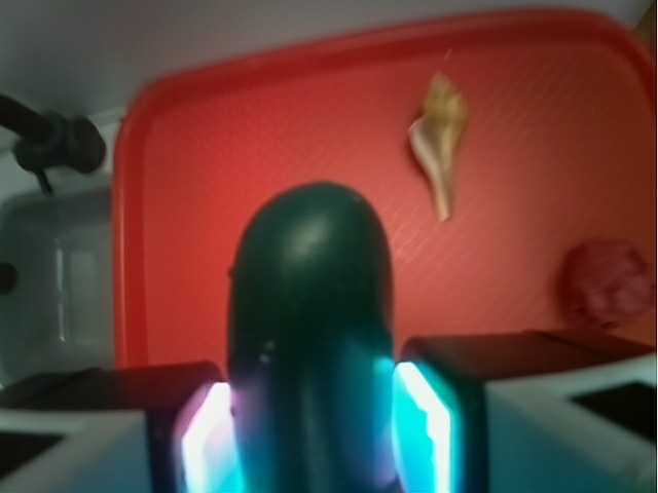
* **depth at point (545,108):** 222 mm
* **point (649,188) depth value:** 204 mm
* **foreground pick, point (536,263) vs point (254,82):** Point (536,263)
* **depth at point (552,174):** 217 mm
